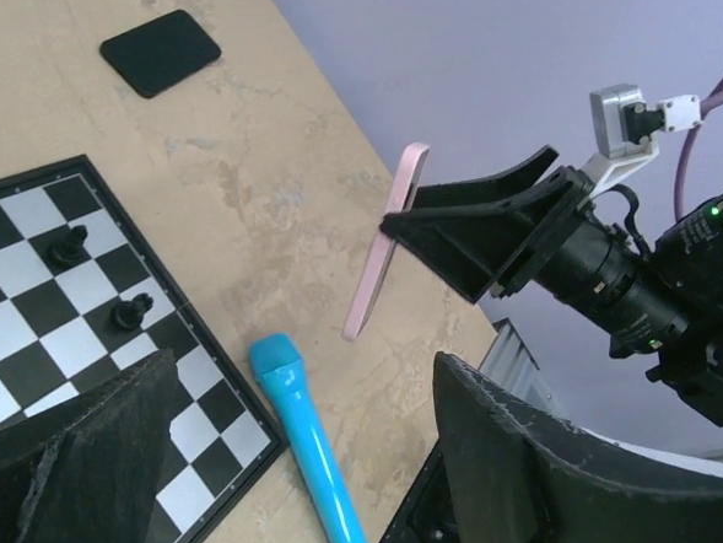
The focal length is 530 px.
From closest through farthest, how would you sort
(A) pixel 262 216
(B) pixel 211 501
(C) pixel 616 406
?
(B) pixel 211 501
(A) pixel 262 216
(C) pixel 616 406

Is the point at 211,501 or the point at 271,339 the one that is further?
the point at 271,339

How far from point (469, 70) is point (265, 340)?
18.34 inches

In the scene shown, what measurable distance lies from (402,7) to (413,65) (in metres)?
0.076

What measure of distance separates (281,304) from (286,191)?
151 millimetres

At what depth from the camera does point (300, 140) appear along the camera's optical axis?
689 millimetres

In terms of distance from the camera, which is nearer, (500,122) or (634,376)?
(500,122)

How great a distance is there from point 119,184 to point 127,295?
0.120 m

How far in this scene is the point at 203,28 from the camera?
2.075ft

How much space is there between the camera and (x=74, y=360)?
0.375 metres

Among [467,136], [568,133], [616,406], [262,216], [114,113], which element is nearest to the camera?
[114,113]

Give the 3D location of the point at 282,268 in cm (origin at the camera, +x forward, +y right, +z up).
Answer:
(58.2, -8.8, 0.3)

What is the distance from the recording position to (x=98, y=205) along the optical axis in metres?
0.437

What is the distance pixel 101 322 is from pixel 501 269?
0.301m

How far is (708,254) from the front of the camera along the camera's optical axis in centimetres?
32.5

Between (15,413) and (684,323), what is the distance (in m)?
0.450

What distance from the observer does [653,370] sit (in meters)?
0.390

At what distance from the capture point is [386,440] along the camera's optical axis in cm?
58.8

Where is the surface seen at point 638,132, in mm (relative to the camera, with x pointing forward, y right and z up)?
(326, 167, 84)

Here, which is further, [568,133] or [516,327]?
[516,327]

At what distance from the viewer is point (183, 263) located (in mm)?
495

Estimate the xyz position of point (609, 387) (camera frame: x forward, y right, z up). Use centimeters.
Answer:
(82.6, 37.9, -17.8)

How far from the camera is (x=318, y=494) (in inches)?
18.72
